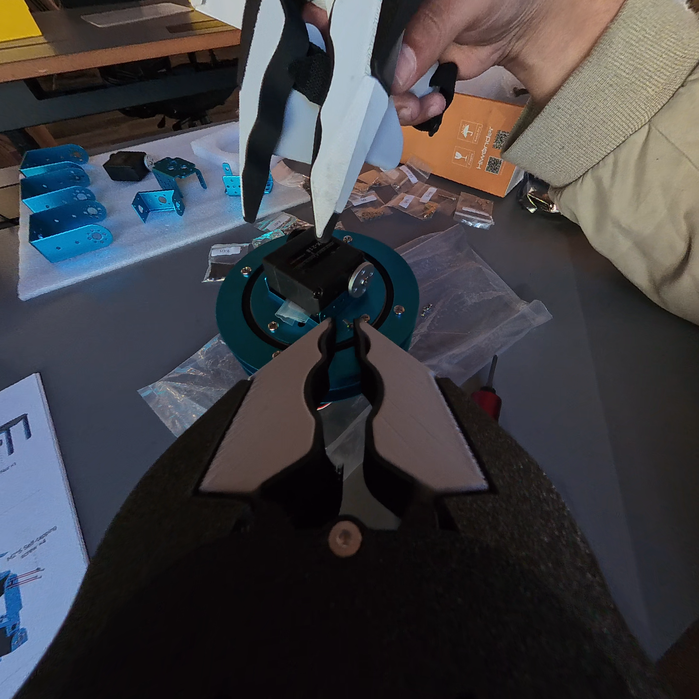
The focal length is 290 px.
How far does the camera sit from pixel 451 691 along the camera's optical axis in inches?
1.46

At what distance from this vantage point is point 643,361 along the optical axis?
0.750 ft

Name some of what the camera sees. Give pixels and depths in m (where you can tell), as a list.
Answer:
- red-handled screwdriver (488,401)
- tiny screw (347,323)
- black servo (314,272): 0.147 m
- orange box (465,151): 0.343 m

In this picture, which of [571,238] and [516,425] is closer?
[516,425]

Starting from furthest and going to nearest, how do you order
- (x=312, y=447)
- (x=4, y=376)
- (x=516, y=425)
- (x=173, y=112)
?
1. (x=173, y=112)
2. (x=4, y=376)
3. (x=516, y=425)
4. (x=312, y=447)

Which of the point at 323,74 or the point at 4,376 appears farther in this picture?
the point at 4,376

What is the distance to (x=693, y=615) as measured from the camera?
149 millimetres

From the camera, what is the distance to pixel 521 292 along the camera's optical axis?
27.1 centimetres

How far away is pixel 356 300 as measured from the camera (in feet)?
0.56

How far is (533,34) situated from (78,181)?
503 millimetres

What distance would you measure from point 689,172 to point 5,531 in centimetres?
48.3

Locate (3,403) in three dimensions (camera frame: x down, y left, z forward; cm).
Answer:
(4.1, 26.2, 22.2)

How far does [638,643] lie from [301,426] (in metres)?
0.21

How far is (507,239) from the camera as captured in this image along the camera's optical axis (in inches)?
12.35

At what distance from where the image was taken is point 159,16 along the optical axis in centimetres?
99.3

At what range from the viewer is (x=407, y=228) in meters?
0.33

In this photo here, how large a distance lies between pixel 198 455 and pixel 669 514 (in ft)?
0.84

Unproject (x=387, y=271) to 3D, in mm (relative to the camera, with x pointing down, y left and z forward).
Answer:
(-49, -24, 184)
